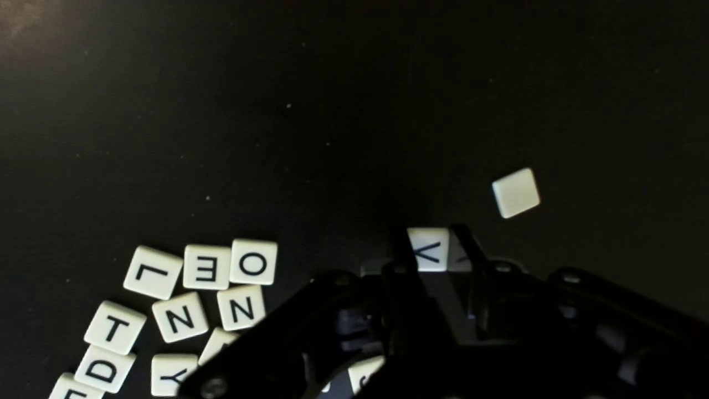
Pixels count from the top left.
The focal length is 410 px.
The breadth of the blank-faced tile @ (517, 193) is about two centimetres.
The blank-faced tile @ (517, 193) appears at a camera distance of nineteen centimetres.
